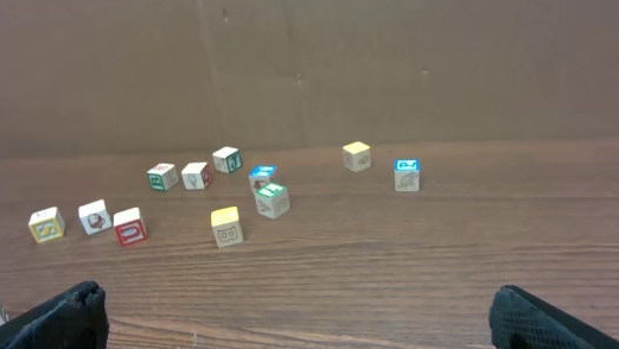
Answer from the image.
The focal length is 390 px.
The spot at <251, 327> closer than the spot at <278, 150>?
Yes.
Checking: how far is the spot at <126, 1> from my camera right now in centimetres?
Roughly 60.5cm.
How far is the spot at <348, 266> from me, looking through this camera in centimetres?
Roughly 37.9cm.
Say whether the spot at <270, 219> is located less than 99cm from the camera that shot this.
Yes.
Tell me if the spot at <112, 112> is farther away than the spot at <286, 230>.
Yes.
If I drew a straight line from the spot at <270, 219> to the spot at <348, 266>, how long would it be in centimetres?
Roughly 12.9cm.
Please compute the straight-line distance between the spot at <251, 327> and the spot at <286, 230>. [centimetres]
Roughly 13.6cm.
